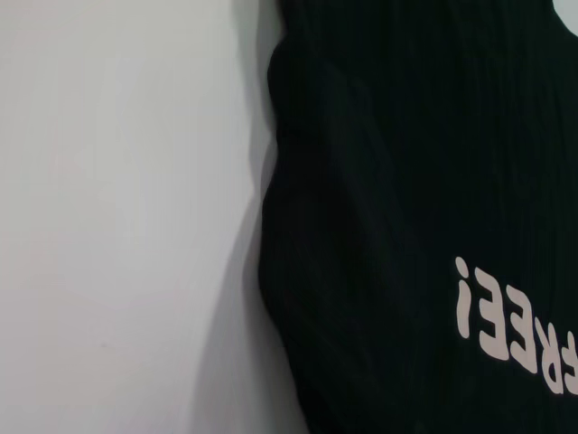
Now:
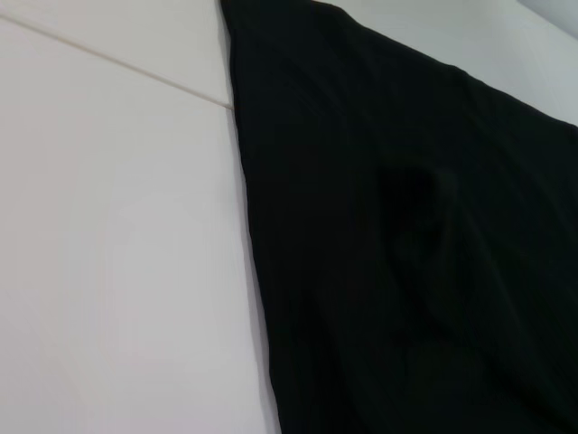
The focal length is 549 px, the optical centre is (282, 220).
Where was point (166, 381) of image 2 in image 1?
[200, 131]
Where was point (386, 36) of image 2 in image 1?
out of view
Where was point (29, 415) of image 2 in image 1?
[94, 116]
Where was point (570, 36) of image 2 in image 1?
out of view
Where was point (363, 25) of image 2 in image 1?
out of view
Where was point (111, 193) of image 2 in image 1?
out of view
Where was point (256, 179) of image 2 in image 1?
out of view
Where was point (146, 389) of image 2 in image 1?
[184, 131]
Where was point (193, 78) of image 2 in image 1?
out of view
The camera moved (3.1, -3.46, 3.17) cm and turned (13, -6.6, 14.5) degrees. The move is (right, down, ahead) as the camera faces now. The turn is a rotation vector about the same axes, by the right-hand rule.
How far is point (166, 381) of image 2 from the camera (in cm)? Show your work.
Same point in image 1: (200, 131)
Lens distortion: small
Corrected for the turn = (200, 131) rotated by (-13, 6.6, -14.5) degrees = (260, 270)
Shift in y = 270 − 381 = -111 px
Pixels from centre = 270 − 220 = 50 px
Depth = (focal length × move down − pixels from centre × move ahead) ÷ shift = (549 × (-3.46) − 50 × 3.17) ÷ (-111) = (-1899.54 − 158.5) ÷ (-111) = -2058.04 ÷ (-111) = 18.5 cm
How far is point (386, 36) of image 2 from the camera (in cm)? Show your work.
Same point in image 1: out of view, so can't triangulate
Estimated depth ≈ 48.8 cm
